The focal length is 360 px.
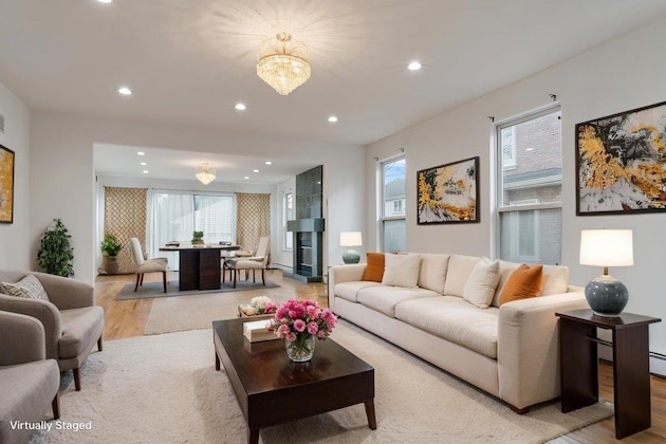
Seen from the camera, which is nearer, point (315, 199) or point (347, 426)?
point (347, 426)

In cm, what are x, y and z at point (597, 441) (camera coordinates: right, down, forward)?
(141, 116, 191)

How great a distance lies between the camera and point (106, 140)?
5056 mm

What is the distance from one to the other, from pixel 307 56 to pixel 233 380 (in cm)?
267

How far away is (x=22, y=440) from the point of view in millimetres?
1609

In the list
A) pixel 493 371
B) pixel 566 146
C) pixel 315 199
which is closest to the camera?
pixel 493 371

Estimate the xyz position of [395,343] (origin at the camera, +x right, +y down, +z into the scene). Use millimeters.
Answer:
(576, 1111, 3305)

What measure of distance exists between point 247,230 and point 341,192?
4.94m

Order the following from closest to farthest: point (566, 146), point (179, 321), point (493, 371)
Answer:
1. point (493, 371)
2. point (566, 146)
3. point (179, 321)

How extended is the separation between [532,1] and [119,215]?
993 centimetres

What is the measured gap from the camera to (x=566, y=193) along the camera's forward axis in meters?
3.42

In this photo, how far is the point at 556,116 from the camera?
366 centimetres

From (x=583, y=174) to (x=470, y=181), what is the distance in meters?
1.33

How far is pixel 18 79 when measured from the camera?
147 inches

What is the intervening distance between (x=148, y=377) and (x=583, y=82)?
447 cm

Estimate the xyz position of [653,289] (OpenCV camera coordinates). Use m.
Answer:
(2.49, 0.52, 2.79)

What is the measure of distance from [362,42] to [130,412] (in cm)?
319

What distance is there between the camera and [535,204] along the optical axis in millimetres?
3848

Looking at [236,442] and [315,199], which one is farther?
[315,199]

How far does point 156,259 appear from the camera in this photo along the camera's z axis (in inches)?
266

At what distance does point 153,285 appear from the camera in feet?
23.3

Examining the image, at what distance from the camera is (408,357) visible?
123 inches

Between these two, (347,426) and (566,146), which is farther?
(566,146)
